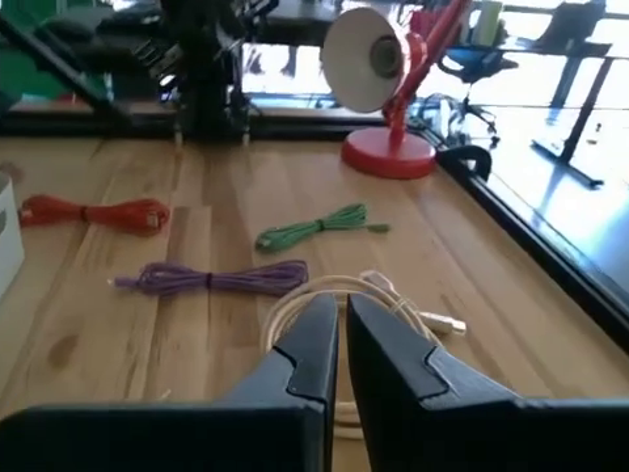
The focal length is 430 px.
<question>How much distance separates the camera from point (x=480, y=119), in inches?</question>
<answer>141.6 in</answer>
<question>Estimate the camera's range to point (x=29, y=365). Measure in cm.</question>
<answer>30.8 cm</answer>
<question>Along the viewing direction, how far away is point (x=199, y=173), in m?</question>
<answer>0.593 m</answer>
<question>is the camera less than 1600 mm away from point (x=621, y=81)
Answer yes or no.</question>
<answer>No</answer>
